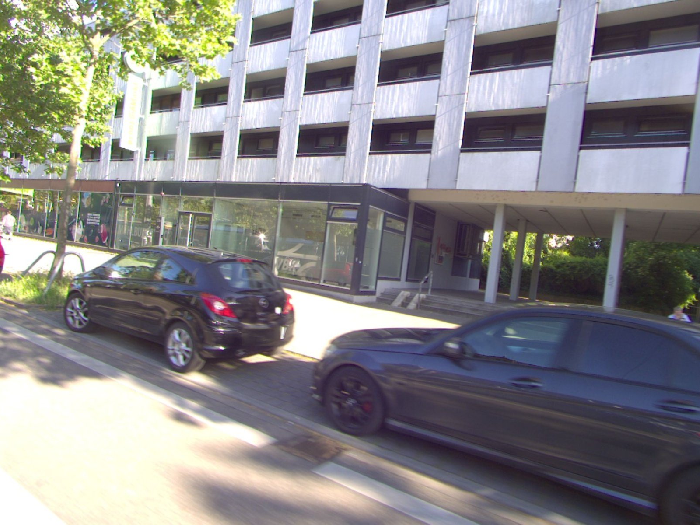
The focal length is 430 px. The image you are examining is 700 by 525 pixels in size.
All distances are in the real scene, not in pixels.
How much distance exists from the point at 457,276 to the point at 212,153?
1577cm

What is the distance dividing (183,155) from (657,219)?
75.4 feet

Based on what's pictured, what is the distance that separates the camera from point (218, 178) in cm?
2316

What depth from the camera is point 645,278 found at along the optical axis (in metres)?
26.9

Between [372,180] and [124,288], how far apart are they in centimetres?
1310

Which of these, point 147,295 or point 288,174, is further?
point 288,174

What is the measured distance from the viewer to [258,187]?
1852cm

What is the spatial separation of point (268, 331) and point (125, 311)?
1989 millimetres

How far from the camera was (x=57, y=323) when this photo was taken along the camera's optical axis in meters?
6.99

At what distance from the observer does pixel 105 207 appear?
2512cm

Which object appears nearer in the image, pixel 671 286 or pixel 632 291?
pixel 671 286

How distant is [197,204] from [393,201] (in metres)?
12.1

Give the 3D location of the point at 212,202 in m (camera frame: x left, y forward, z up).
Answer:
(7.09, 22.72, 2.97)

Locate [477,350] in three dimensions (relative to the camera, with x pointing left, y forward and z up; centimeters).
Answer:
(-117, 391, -78)

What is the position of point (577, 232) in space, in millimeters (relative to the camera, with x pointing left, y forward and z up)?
(-11537, 21526, 1477)

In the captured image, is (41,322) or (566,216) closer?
(41,322)

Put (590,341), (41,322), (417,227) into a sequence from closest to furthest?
(590,341) < (41,322) < (417,227)

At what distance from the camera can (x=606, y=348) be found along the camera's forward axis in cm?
327

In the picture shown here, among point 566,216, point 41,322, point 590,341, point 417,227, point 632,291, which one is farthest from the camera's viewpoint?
point 632,291

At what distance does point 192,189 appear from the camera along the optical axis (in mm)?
20913

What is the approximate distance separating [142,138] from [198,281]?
84.3 ft

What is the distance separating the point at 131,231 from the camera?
77.3ft

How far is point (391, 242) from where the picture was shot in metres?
36.2
